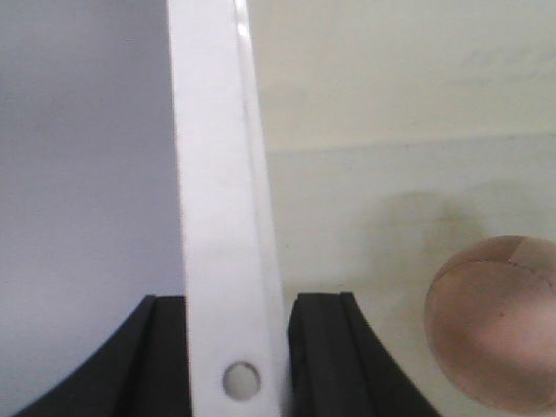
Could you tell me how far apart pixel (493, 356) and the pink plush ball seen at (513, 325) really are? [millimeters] 18 mm.
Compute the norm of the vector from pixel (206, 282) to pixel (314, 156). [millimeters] 264 mm.
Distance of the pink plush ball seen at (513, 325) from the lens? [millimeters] 244 mm.
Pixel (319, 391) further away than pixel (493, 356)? No.
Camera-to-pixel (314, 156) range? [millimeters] 340 mm.
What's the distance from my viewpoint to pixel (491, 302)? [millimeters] 252 mm.
